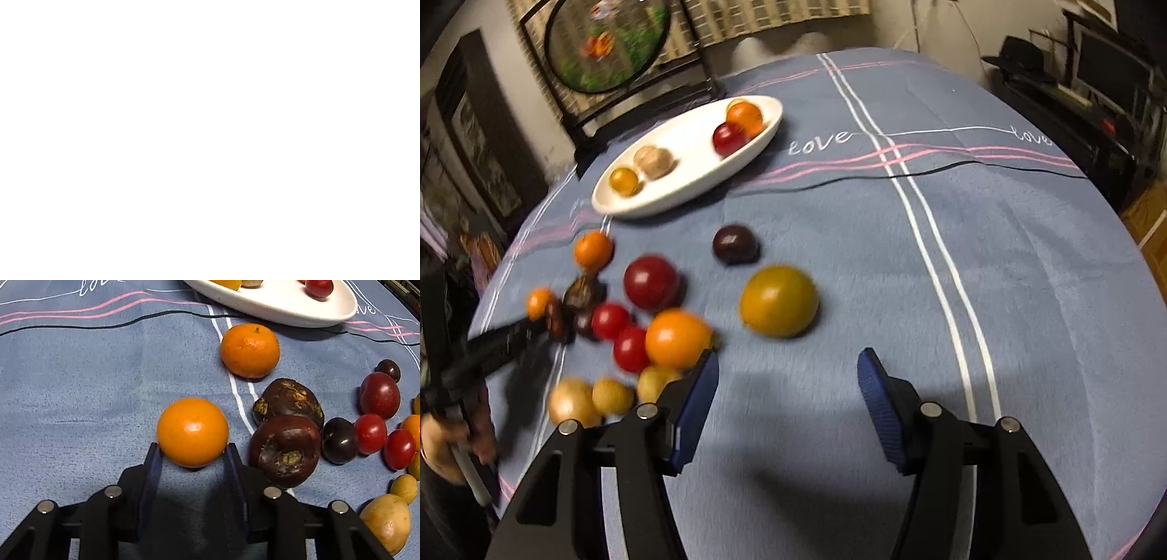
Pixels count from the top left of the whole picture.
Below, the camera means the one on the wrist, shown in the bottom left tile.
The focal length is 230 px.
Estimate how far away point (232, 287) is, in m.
0.21
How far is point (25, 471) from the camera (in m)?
0.11
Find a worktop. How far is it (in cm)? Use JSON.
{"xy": [42, 396], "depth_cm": 14.0}
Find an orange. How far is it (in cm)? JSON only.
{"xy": [193, 431], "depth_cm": 10.5}
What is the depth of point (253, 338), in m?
0.15
